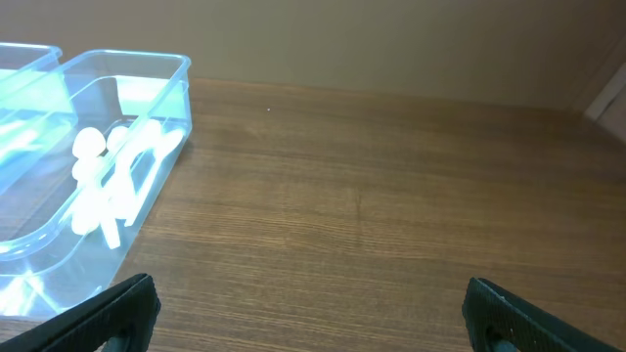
left or right of the gripper, the spoon container @ (167,108)?
left
After going 13 cm forward, am I still short of the spoon container @ (167,108)?
yes
